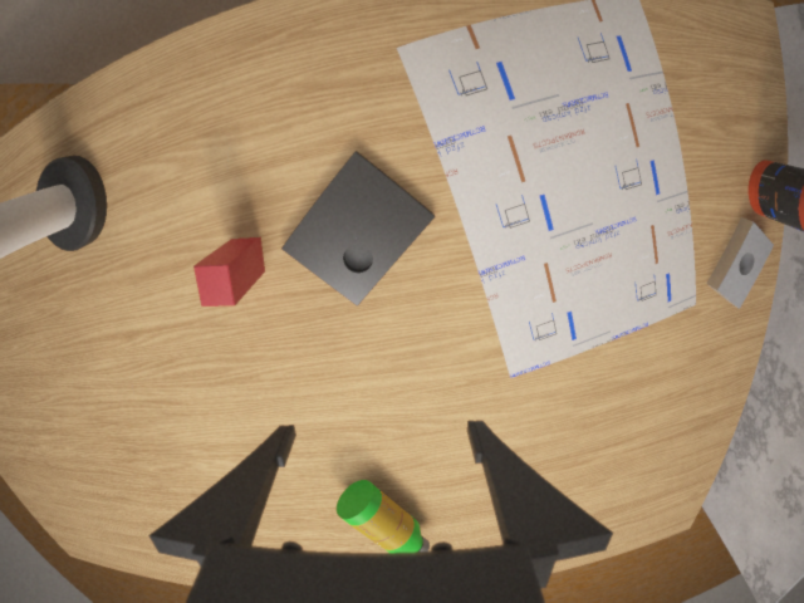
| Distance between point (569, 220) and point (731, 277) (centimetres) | 19 |
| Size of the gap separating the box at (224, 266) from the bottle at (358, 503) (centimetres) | 25 |
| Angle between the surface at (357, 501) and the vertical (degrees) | 0 |
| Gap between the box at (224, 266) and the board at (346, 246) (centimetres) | 2 |
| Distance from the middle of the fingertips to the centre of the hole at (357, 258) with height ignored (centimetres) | 3 |
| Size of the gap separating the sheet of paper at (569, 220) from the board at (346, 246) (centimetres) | 2 |
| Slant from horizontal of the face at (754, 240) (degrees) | 0 |
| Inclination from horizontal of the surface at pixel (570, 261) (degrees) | 0 |
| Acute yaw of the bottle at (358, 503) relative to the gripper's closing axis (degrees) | 57 |
